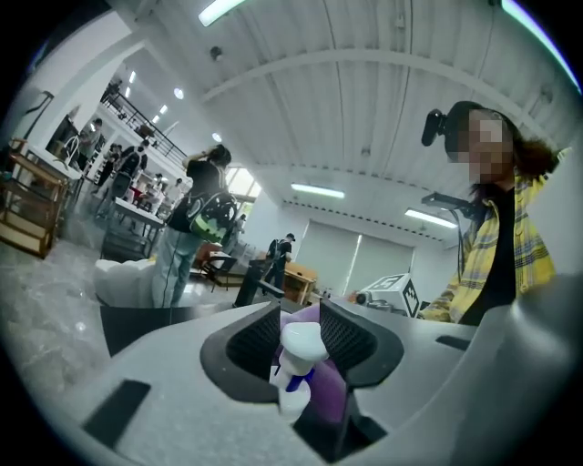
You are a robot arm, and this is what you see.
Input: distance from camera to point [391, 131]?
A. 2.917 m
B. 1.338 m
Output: B
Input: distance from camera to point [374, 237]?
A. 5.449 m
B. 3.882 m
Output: B
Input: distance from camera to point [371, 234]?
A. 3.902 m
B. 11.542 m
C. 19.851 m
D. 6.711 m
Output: A
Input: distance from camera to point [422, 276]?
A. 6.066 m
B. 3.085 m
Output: B
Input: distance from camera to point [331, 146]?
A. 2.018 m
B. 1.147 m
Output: A
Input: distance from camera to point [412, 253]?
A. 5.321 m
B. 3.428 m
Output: B
